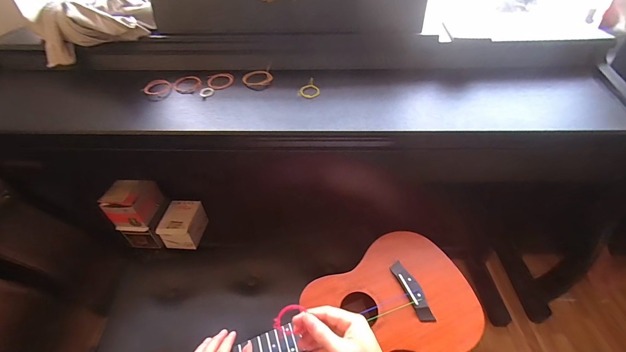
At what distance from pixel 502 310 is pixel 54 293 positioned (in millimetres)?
1523

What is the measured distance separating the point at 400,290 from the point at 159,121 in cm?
54.2

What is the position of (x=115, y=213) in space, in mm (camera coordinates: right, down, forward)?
(-698, 132, 1050)

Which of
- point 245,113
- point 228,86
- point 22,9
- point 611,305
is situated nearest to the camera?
point 245,113

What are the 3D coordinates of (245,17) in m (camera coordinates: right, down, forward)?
(-0.164, -0.384, 0.717)

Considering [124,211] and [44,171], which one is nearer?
[44,171]

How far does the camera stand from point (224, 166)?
1.248 meters

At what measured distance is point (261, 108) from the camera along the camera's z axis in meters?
0.595

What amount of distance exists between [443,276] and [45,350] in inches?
45.87

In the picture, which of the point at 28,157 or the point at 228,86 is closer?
the point at 228,86

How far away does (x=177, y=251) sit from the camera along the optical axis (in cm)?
122.0

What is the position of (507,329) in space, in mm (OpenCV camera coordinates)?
(675, 533, 1030)

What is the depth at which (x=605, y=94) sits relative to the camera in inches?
23.98

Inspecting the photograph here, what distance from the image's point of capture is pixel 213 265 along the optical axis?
1273 mm

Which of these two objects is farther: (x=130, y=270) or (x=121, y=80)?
(x=130, y=270)

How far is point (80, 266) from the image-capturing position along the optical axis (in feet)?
3.327

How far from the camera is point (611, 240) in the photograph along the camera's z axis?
1073 mm

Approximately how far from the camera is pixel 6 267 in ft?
2.816

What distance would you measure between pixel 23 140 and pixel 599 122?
127.0 centimetres

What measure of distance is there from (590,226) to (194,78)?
1400mm

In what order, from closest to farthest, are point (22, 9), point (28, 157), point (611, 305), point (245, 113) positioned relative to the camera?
point (245, 113) → point (28, 157) → point (22, 9) → point (611, 305)

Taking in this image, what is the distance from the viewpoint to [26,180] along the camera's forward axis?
805mm

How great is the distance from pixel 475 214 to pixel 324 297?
1.113m
